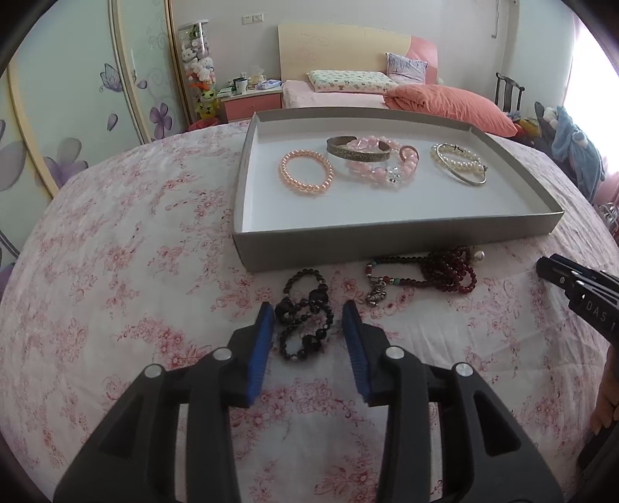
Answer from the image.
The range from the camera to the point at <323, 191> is 7.6 inches.
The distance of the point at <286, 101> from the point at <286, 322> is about 66.0 inches.
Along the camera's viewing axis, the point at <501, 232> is 5.7 inches out.
